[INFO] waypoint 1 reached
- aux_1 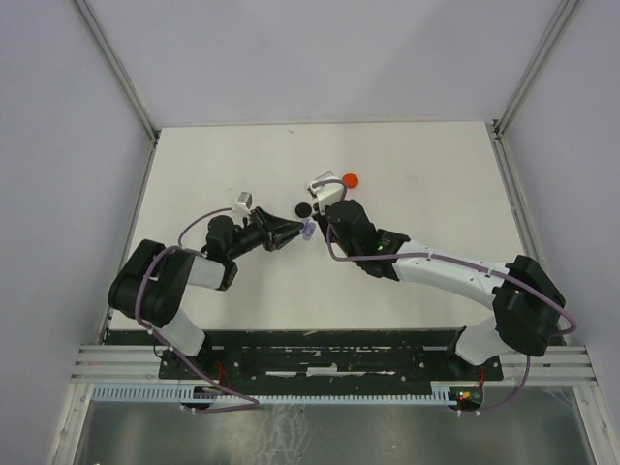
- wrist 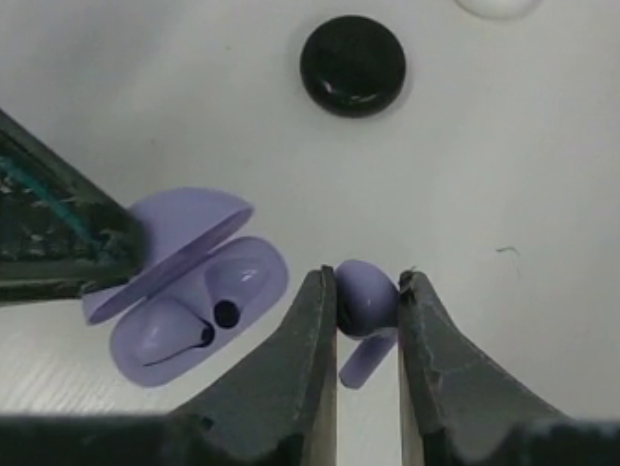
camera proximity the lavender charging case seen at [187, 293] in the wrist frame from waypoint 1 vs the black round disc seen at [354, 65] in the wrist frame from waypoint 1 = lavender charging case
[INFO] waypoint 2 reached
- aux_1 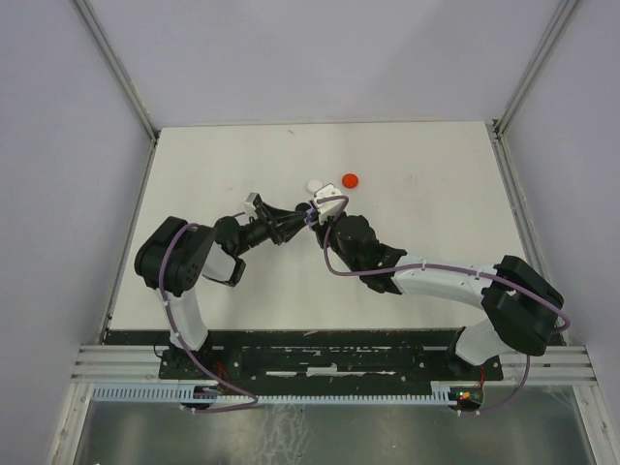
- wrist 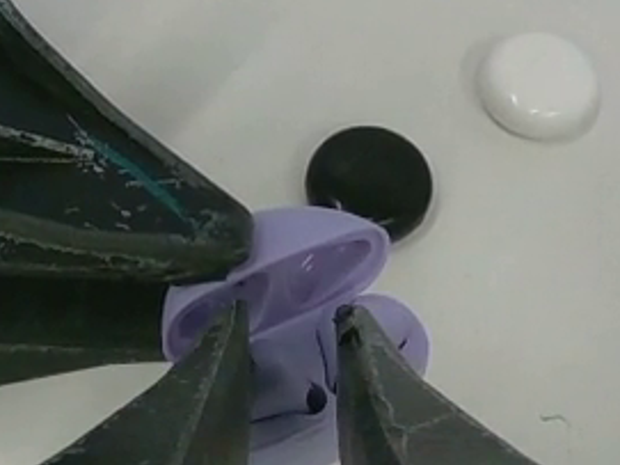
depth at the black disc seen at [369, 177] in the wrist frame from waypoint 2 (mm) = 340
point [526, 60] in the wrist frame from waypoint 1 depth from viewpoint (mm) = 345
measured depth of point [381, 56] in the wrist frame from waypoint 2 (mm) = 388
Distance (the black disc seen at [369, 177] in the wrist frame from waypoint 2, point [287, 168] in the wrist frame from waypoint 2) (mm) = 37
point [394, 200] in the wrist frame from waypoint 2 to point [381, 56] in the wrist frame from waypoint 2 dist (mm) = 82
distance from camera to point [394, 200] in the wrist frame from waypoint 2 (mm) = 337
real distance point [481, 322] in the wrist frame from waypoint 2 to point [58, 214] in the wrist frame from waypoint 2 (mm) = 213
